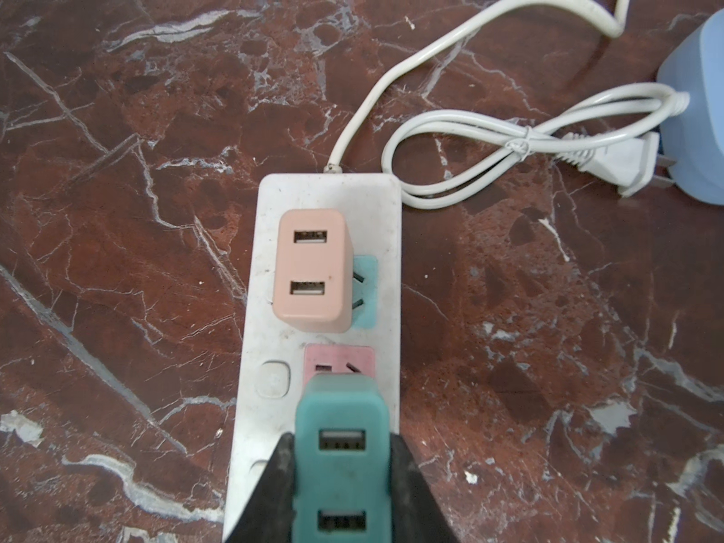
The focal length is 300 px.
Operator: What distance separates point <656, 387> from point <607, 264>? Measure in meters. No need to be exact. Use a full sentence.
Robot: Measured point to point, point <656, 387> and point <607, 264> are 0.06 m apart.
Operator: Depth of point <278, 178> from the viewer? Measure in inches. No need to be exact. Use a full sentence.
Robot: Seen from the camera, point <278, 178> lies at a depth of 7 in.
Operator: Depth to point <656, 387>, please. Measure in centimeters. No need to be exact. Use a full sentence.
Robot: The distance between the lens and point <656, 387> is 17 cm.
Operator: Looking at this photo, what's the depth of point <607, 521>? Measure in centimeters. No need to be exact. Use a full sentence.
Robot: Point <607, 521> is at a depth of 16 cm.
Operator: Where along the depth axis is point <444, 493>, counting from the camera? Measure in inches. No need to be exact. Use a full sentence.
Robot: Measured from the camera, point <444, 493> is 6 in away.
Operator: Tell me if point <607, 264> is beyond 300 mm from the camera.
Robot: no
